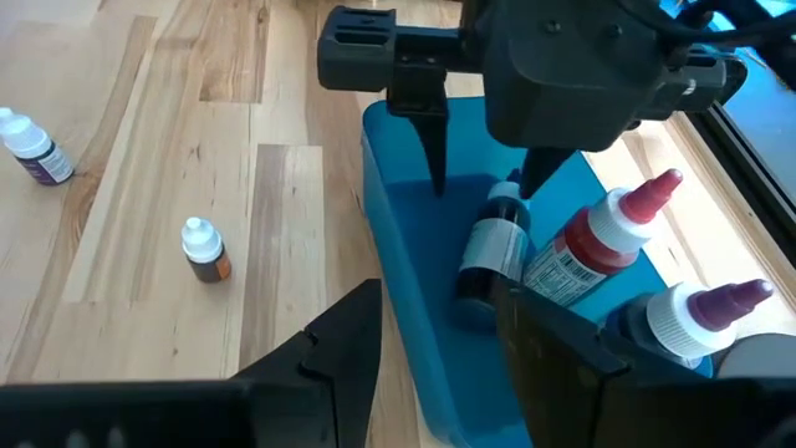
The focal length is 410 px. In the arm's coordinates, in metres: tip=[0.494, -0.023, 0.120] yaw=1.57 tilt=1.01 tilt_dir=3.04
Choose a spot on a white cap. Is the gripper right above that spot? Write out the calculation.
White cap: at (203, 247)
Where the gripper would land: (389, 403)
Error right in the picture ≈ -0.097 m
Error up in the picture ≈ 0.057 m
Picture right, in the arm's axes = (cos(yaw), sin(yaw)) = (cos(1.57), sin(1.57)) = (0.001, 1.000)
Picture up, in the arm's axes = (-sin(yaw), cos(yaw)) = (-1.000, 0.001)
Move = error right × picture right + error up × picture up = -0.097 × (0.001, 1.000) + 0.057 × (-1.000, 0.001) = (-0.057, -0.097) m
Goal = tip + move = (0.494, -0.023) + (-0.057, -0.097) = (0.437, -0.120) m
Length of the move = √((-0.057)² + (-0.097)²) = 0.113 m
Lined up (within 0.02 m)? 0.113 ≥ 0.02, so no
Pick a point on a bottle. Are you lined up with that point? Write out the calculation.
Bottle: at (592, 249)
Where the gripper would land: (389, 403)
Error right in the picture ≈ 0.085 m
Error up in the picture ≈ 0.053 m
Picture right, in the arm's axes = (cos(yaw), sin(yaw)) = (cos(1.57), sin(1.57)) = (0.001, 1.000)
Picture up, in the arm's axes = (-sin(yaw), cos(yaw)) = (-1.000, 0.001)
Move = error right × picture right + error up × picture up = 0.085 × (0.001, 1.000) + 0.053 × (-1.000, 0.001) = (-0.053, 0.085) m
Goal = tip + move = (0.494, -0.023) + (-0.053, 0.085) = (0.441, 0.062) m
Length of the move = √((-0.053)² + 0.085²) = 0.100 m
Lined up (within 0.02 m)? 0.100 ≥ 0.02, so no
